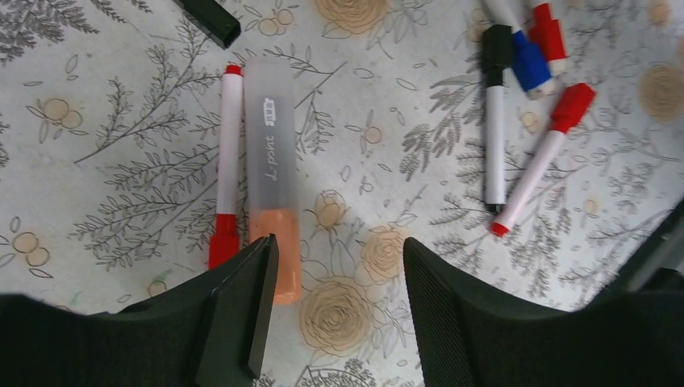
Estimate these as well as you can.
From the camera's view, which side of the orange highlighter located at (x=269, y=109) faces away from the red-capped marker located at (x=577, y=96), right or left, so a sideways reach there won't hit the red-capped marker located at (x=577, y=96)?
left
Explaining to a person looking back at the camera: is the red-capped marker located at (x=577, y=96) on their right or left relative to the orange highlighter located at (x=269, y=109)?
left
